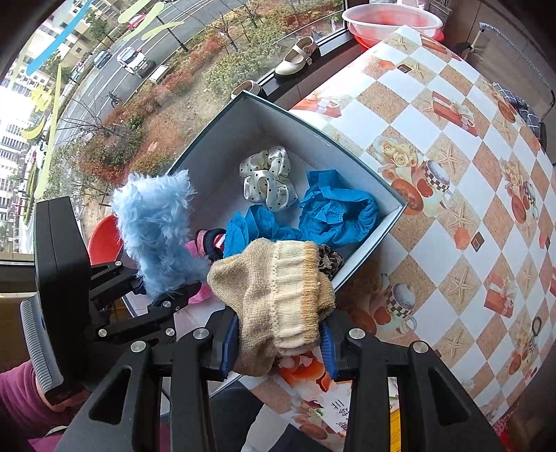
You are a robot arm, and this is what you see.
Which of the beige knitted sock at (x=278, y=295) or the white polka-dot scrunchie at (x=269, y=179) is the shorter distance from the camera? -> That's the beige knitted sock.
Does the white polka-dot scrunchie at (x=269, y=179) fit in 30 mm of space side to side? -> No.
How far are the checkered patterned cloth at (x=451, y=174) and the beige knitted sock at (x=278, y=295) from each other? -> It's about 303 mm.
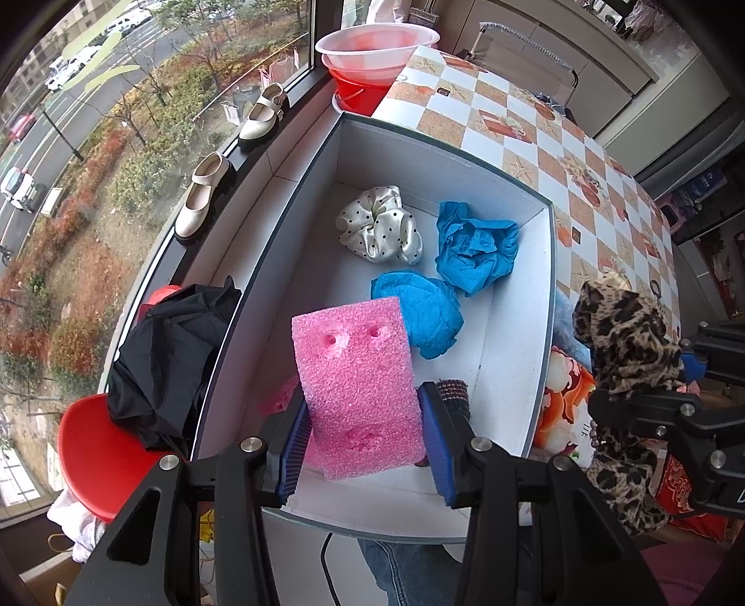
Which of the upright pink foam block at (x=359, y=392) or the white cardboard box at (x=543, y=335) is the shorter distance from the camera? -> That's the upright pink foam block.
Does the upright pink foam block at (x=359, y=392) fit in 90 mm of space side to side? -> Yes.
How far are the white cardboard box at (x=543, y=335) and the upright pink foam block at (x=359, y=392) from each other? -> It's about 156 mm.
